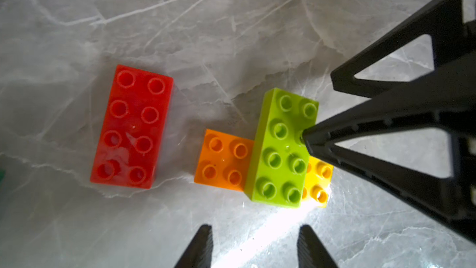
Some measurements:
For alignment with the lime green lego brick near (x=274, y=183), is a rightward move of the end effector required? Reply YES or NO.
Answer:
YES
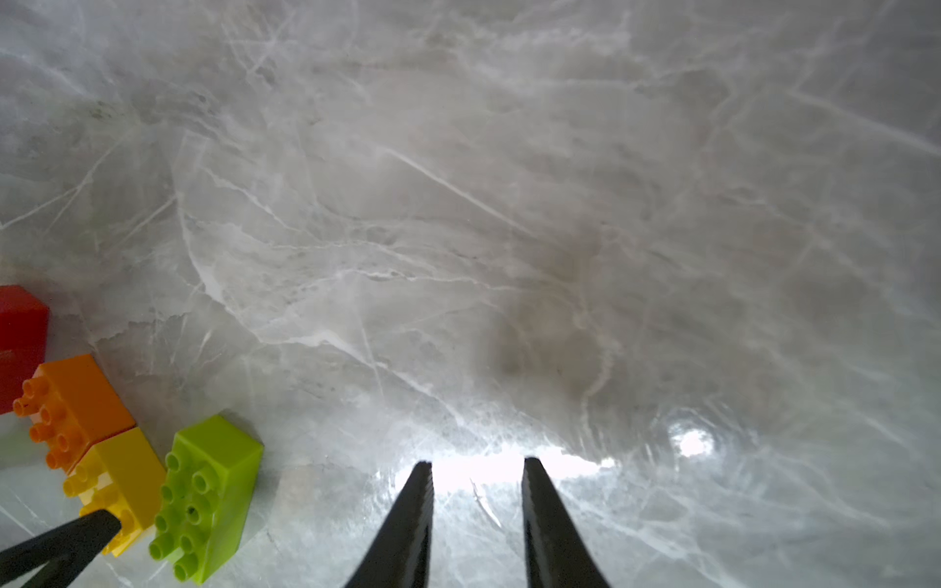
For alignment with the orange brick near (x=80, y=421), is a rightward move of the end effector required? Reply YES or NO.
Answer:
NO
